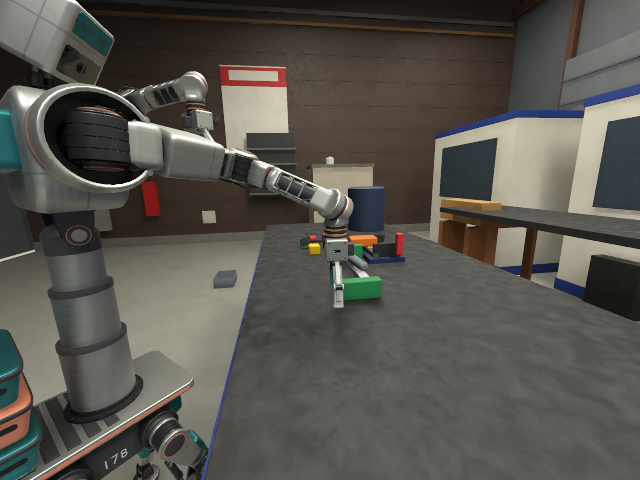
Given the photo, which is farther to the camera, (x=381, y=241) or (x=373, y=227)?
(x=373, y=227)

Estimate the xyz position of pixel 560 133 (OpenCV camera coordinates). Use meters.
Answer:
(2.719, -1.204, 3.117)

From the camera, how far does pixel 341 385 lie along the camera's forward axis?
484mm

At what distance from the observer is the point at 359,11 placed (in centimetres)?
524.5

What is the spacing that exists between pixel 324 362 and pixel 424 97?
6501 mm

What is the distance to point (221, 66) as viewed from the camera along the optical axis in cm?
503.1

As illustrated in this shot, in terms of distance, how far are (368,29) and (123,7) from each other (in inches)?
169.86

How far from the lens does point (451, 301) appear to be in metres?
0.80

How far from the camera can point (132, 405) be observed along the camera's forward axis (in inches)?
32.53

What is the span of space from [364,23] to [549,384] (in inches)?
258.06

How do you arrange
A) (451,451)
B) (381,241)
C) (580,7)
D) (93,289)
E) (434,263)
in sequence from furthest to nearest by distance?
(580,7), (381,241), (434,263), (93,289), (451,451)

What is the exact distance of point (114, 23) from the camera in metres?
4.72

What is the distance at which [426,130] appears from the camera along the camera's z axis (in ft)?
19.38

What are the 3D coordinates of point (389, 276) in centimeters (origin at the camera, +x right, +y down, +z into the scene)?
(25.7, 13.5, 101.8)

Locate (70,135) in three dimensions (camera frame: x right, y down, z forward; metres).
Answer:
(-0.457, -0.191, 0.505)

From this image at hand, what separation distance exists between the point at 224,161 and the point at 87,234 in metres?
0.40

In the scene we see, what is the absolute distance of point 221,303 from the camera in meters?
2.81

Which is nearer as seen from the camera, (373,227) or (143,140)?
(143,140)

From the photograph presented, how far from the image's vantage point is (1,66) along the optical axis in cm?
461.5

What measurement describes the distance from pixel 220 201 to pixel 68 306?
513.4 centimetres

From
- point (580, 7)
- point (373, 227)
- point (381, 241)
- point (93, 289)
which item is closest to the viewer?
point (93, 289)

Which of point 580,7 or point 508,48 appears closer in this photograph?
point 580,7

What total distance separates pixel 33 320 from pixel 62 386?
1363 mm
